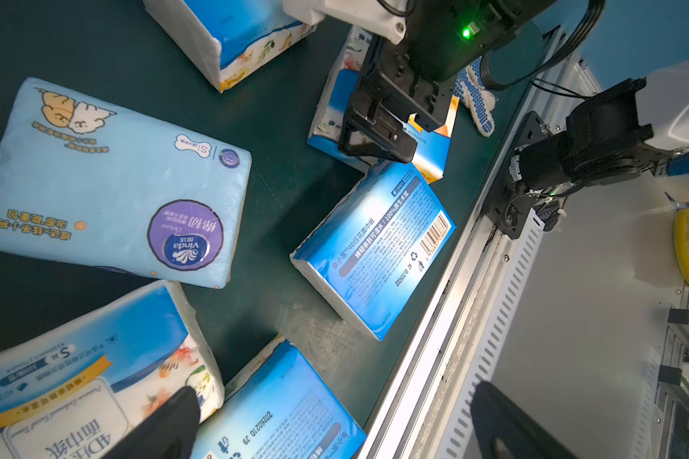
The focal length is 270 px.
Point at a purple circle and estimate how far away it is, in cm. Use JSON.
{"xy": [184, 229], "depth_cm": 18.4}
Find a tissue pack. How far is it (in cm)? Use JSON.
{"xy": [56, 396], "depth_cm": 14.2}
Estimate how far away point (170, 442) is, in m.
0.07
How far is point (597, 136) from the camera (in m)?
0.30
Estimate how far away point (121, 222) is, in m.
0.17
